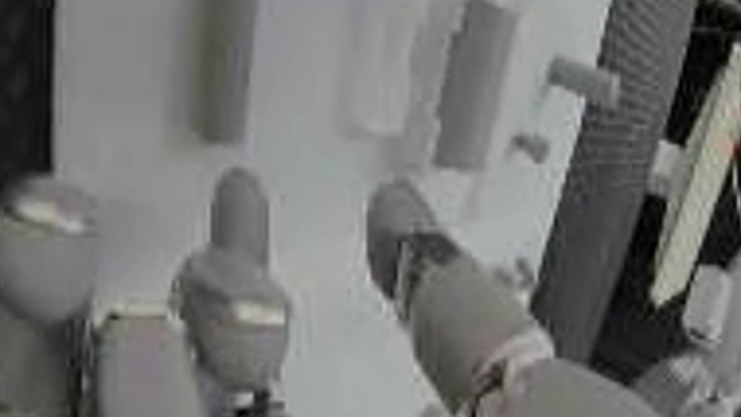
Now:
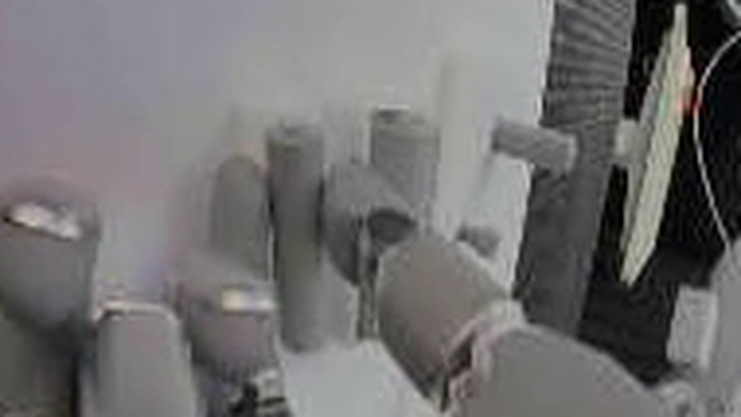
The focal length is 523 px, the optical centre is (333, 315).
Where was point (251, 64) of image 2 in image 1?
out of view
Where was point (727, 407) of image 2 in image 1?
[734, 387]
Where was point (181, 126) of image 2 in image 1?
out of view
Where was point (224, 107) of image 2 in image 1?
out of view
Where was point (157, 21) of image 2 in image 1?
out of view
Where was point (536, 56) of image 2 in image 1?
[592, 20]
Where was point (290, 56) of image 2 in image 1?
out of view
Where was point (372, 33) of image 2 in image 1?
out of view
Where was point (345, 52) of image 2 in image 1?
out of view
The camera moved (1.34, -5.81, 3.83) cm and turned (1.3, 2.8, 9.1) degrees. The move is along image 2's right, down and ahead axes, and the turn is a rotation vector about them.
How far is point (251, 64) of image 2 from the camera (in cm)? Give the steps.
Same point in image 1: out of view, so can't triangulate
Estimated depth ~ 13.3 cm
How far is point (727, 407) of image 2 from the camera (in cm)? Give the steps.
Same point in image 1: (734, 387)
Lens distortion: too large to triangulate
Estimated depth ~ 34.0 cm
